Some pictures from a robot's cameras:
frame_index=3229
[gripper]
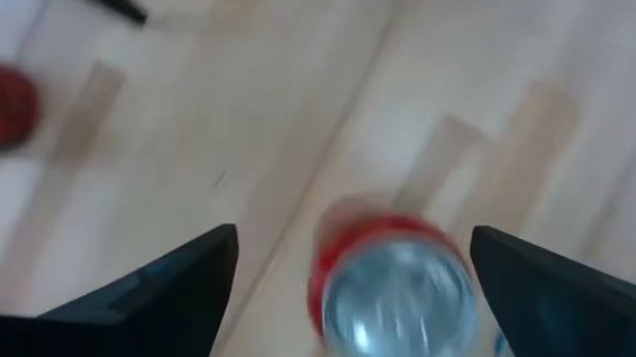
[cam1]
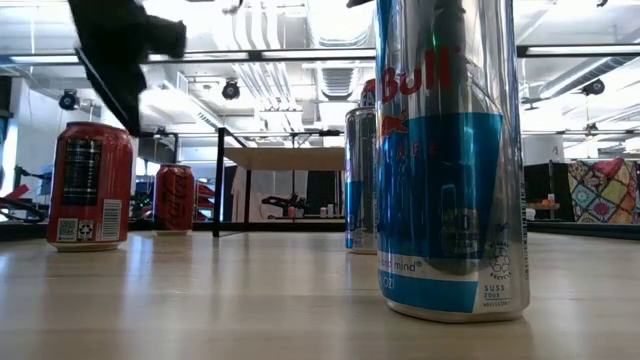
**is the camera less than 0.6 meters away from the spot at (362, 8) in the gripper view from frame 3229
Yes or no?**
Yes.

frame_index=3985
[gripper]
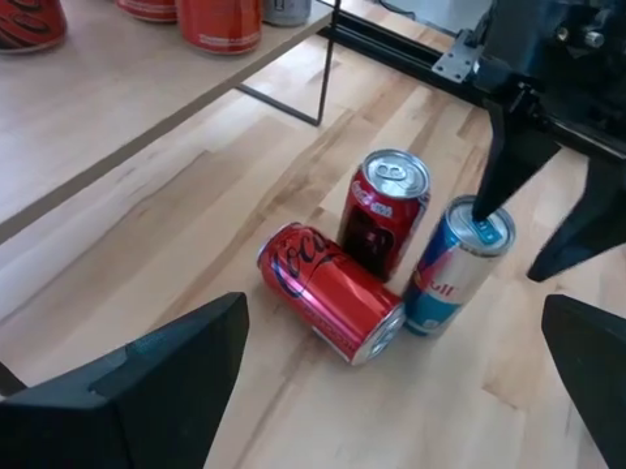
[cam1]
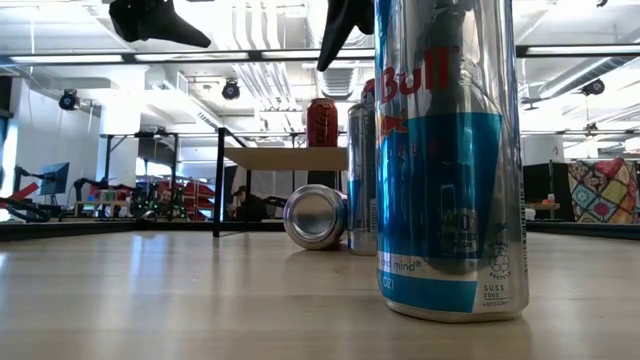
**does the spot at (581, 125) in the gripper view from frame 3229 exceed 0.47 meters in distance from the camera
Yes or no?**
No.

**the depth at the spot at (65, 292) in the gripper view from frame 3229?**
Around 0.254 meters.

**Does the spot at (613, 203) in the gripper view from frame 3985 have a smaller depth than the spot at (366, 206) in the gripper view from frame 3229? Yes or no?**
Yes.

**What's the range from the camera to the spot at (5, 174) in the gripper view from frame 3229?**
Around 0.249 meters.

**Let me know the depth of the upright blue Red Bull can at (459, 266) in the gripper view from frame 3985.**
Around 0.288 meters.

